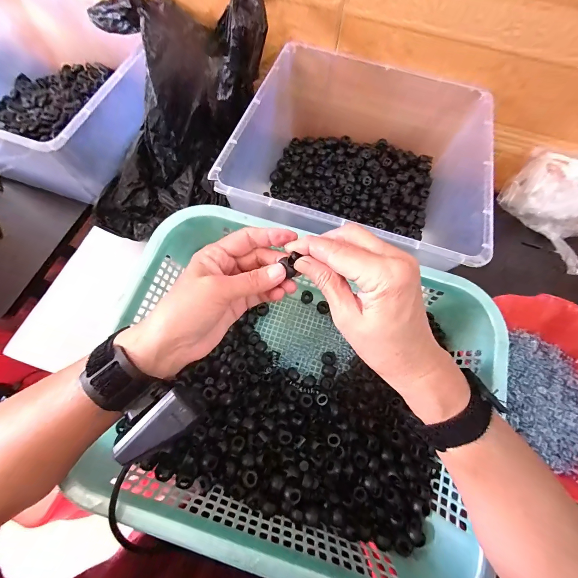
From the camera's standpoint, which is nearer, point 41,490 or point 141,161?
point 41,490

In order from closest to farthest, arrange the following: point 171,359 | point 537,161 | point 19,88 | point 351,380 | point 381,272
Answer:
point 381,272
point 171,359
point 351,380
point 537,161
point 19,88

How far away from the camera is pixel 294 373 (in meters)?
0.343

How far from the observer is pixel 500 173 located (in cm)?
47.6

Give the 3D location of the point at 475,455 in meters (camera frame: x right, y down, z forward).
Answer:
(0.129, 0.115, 0.192)

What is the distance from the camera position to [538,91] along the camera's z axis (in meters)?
0.372

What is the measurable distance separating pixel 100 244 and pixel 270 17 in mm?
417

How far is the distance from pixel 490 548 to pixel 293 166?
49.4cm

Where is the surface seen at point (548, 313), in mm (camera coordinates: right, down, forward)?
(335, 32, 358)

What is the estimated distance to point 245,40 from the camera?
1.137ft

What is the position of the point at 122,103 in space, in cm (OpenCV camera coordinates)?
(-24.2, -26.9, 40.2)

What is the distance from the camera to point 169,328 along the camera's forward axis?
20.7 centimetres

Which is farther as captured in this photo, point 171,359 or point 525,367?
point 525,367

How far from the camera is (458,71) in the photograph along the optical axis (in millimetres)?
375

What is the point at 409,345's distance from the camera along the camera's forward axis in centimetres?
18.4

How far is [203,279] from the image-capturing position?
0.216 meters

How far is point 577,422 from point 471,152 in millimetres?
356

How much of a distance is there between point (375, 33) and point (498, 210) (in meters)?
0.347

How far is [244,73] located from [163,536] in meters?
0.514

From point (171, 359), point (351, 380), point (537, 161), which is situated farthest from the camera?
point (537, 161)

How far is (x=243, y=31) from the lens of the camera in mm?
340

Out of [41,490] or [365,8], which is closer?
[41,490]

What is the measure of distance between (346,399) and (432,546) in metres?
0.146
